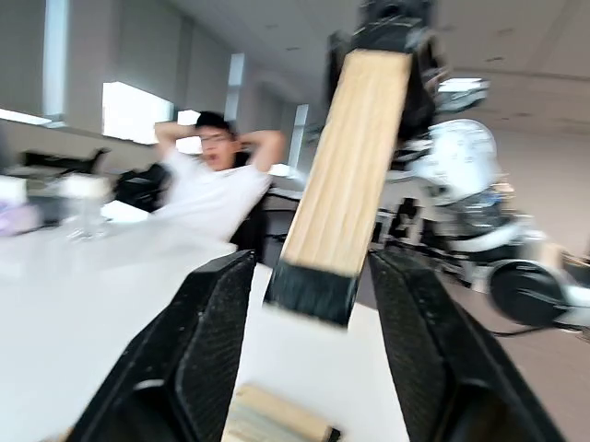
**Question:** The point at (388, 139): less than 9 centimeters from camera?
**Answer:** No

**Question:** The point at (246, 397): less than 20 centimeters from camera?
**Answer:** No

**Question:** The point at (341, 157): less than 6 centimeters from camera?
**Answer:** No

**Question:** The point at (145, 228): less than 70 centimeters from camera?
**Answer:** No

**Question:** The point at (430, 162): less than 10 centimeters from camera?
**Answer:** No

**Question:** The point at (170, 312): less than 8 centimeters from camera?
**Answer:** Yes

